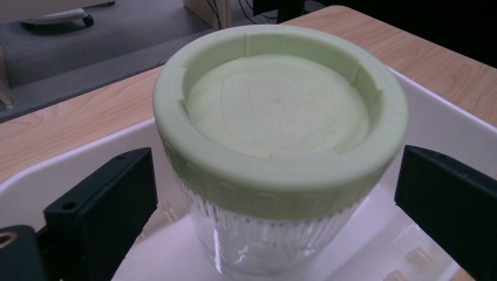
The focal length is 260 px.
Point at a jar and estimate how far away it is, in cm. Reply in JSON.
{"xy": [276, 176], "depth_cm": 5.8}
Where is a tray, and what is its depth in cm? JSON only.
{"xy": [440, 117], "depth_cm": 15.8}
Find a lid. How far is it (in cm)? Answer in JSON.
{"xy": [279, 110], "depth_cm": 8.8}
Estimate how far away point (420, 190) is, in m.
0.079
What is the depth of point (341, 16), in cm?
43.6
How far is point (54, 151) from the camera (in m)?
0.236
